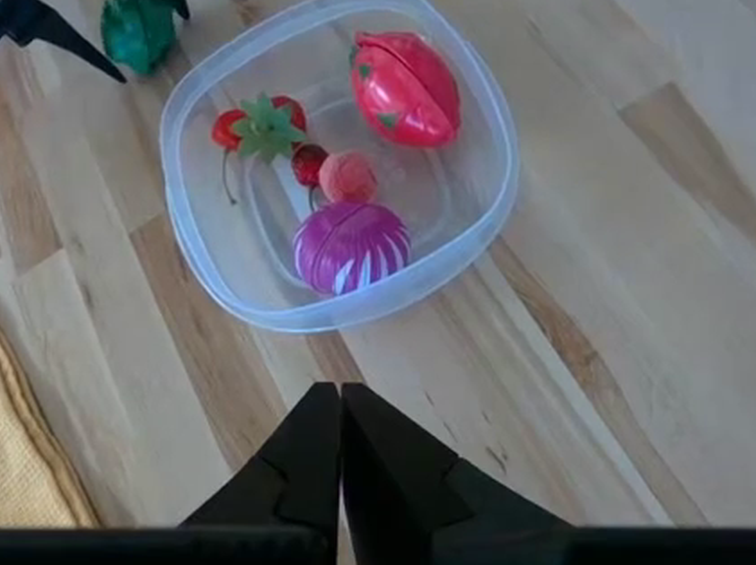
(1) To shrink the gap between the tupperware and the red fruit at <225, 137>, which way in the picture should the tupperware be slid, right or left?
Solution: Left
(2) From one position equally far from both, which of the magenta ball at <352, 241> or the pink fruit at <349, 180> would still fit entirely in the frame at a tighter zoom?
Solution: The pink fruit
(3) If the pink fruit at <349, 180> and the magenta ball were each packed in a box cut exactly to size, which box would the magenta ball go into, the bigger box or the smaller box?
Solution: The bigger box
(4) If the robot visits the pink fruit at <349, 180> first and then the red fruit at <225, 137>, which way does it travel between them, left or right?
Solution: Left
